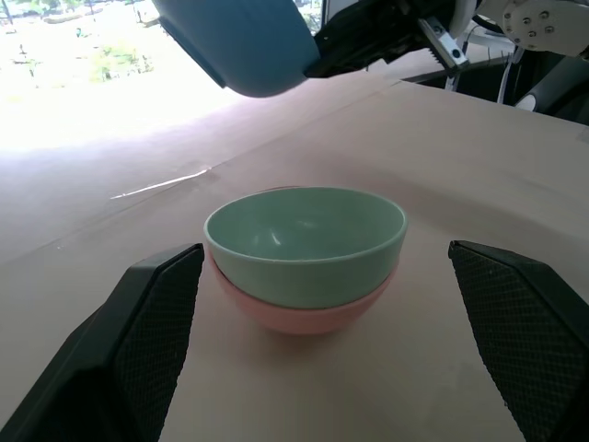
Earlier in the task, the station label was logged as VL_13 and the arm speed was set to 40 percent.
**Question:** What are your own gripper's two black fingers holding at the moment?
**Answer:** My two black fingers are open and not holding anything.

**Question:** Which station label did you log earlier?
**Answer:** VL_13

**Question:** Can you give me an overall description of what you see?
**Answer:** A green bowl sits inside a pink bowl on a pale tabletop, between the two black fingers of my gripper. Above them, another robotic arm with a black gripper holds a blue object. Bright light comes in from the upper left, and some equipment and cables are visible at the upper right.

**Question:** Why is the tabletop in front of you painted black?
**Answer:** The tabletop isn't black; it's a pale beige or pinkish colour.

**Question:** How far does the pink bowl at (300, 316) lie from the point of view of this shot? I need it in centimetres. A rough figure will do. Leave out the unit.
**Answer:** 20

